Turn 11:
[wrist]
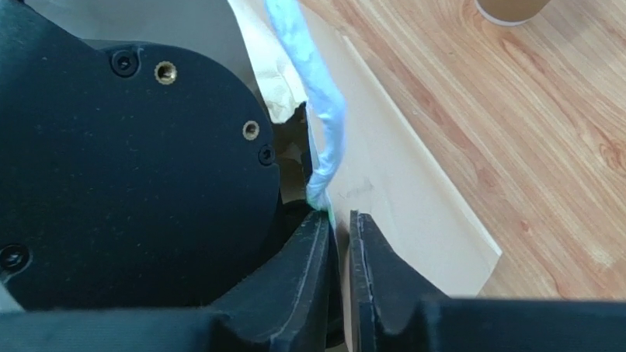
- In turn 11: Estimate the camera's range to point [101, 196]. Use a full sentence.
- From the look of it, point [101, 196] is 10.6 cm from the camera.
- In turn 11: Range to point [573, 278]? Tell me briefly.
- Point [573, 278] has a depth from the camera of 39.8 cm.
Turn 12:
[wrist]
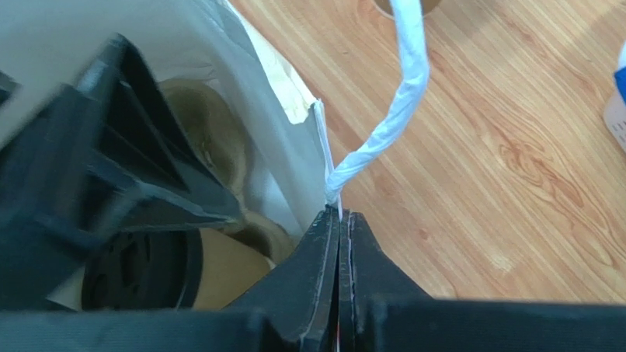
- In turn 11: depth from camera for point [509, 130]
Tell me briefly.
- Along the camera's viewing axis, point [509, 130] is 42.6 cm out.
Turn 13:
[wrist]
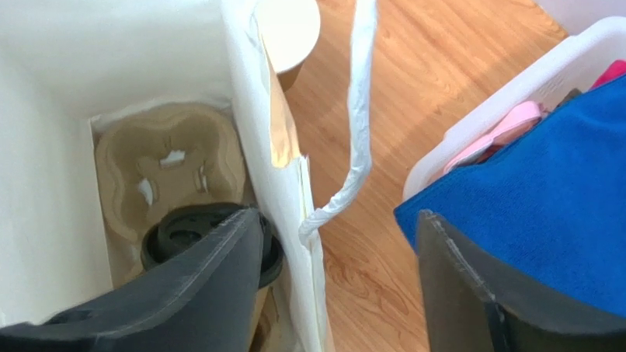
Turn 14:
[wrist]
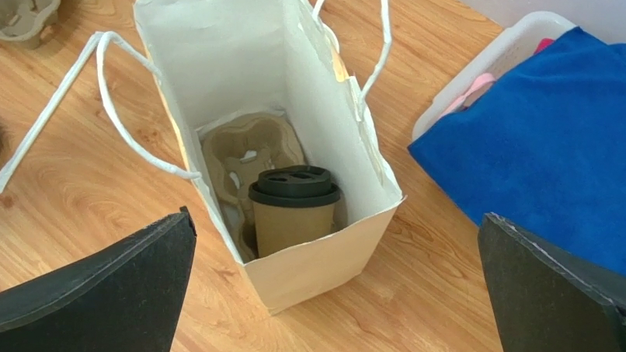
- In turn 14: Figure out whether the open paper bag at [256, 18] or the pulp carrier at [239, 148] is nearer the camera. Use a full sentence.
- Of the pulp carrier at [239, 148] and the open paper bag at [256, 18], the lower depth value goes to the open paper bag.
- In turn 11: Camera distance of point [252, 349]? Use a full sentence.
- From the look of it, point [252, 349] is 4.5 cm from the camera.
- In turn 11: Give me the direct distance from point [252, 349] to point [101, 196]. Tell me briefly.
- The estimated distance from point [101, 196] to point [252, 349] is 7.3 cm.
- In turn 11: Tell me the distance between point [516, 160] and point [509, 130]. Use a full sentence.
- Measured in 3D, the distance from point [516, 160] to point [509, 130] is 2.7 cm.
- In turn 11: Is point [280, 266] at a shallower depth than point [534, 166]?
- yes
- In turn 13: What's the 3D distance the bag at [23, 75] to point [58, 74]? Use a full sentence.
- Going straight from the bag at [23, 75] to point [58, 74] covers 2.5 cm.
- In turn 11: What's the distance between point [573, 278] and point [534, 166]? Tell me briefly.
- Point [573, 278] and point [534, 166] are 9.7 cm apart.
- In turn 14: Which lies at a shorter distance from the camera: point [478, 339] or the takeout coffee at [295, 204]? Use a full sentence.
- Of point [478, 339] and the takeout coffee at [295, 204], the lower depth value goes to the takeout coffee at [295, 204].
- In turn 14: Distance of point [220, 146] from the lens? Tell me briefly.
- The scene depth at point [220, 146] is 58.3 cm.
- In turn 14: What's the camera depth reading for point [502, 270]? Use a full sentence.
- The distance between the camera and point [502, 270] comes out to 12.8 cm.
